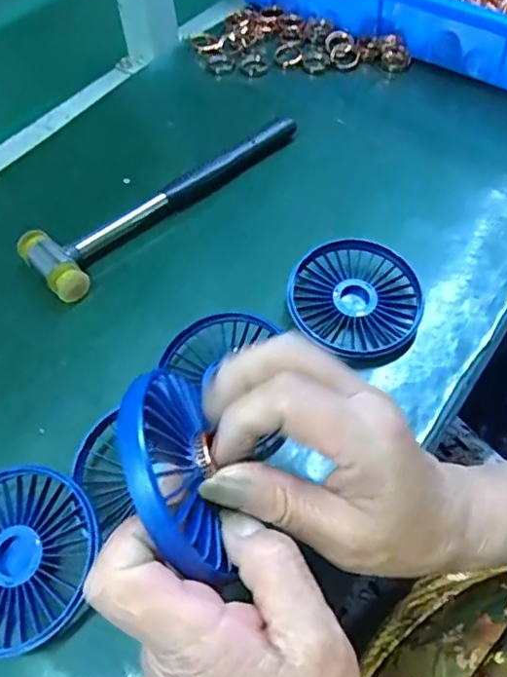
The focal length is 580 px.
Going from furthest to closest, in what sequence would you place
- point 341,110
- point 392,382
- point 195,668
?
point 341,110 > point 392,382 > point 195,668

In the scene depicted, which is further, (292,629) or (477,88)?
(477,88)

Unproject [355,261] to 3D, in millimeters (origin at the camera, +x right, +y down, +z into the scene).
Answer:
(72, -54, 404)

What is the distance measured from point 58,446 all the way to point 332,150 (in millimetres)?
312

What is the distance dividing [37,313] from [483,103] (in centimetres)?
40.8

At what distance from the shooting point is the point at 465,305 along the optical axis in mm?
387

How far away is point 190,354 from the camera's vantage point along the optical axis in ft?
1.207

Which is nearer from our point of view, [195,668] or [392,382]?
[195,668]

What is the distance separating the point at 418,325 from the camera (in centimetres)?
37.8

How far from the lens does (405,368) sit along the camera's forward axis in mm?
362

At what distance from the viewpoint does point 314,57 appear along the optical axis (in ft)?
1.753

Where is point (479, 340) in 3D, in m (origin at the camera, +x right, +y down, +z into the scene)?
(0.146, 0.001, 0.373)

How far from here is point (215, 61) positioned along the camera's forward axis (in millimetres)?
540

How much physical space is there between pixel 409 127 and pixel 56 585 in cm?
42.6

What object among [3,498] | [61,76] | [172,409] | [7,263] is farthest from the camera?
[61,76]

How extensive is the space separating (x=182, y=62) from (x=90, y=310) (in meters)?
0.286

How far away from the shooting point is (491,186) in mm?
446

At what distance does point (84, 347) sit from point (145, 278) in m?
0.067

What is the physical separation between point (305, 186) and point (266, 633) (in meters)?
0.347

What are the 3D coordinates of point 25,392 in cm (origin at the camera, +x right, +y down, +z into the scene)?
(-14.3, 3.4, 36.2)

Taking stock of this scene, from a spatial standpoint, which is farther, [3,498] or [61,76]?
[61,76]

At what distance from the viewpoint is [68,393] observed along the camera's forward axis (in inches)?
14.24

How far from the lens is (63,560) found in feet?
0.955
